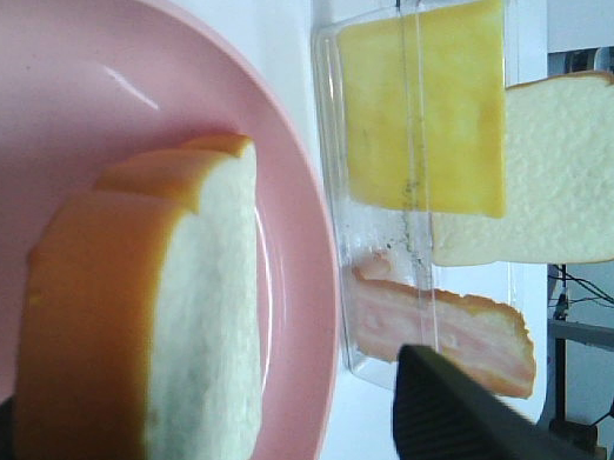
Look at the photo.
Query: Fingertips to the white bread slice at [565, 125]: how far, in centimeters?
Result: 26.2 centimeters
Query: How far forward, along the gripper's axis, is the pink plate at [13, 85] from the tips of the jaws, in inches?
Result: 2.0 inches
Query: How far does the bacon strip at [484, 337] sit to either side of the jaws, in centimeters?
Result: right 10.1 centimeters
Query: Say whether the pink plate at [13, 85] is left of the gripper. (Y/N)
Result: Y
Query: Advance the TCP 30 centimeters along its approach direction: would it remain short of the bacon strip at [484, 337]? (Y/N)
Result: N
